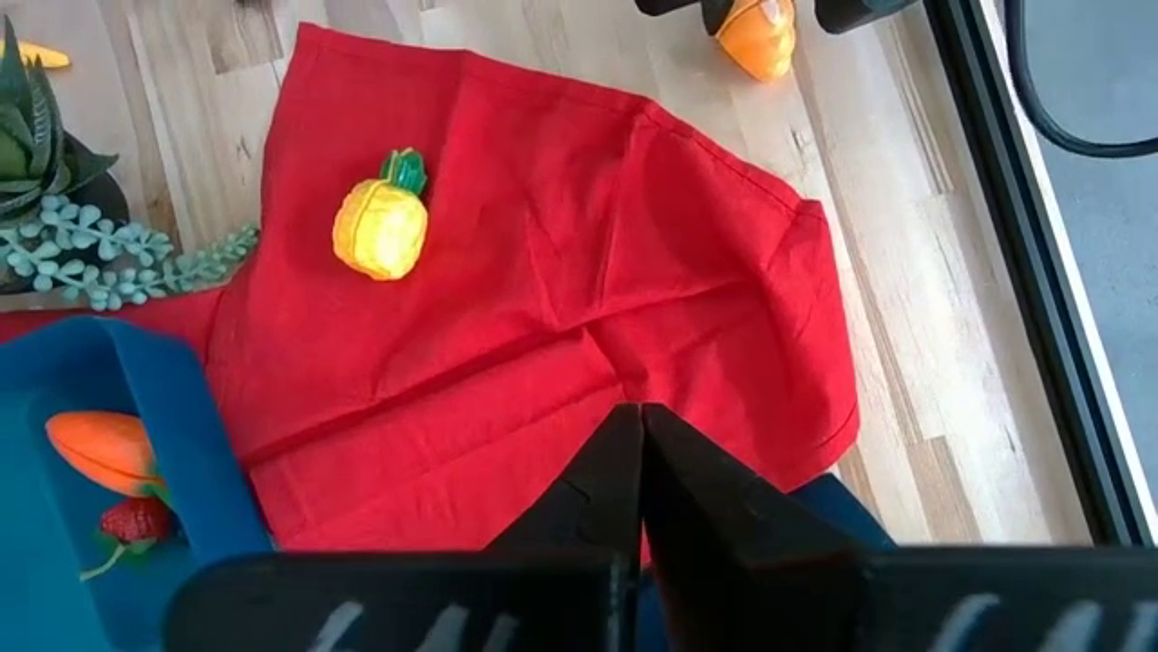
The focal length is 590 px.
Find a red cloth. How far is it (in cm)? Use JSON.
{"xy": [621, 279], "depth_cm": 35.1}
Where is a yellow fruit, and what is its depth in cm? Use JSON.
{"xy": [380, 223], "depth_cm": 31.9}
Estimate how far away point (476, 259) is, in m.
0.355
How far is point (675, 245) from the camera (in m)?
0.357
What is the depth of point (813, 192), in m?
0.371
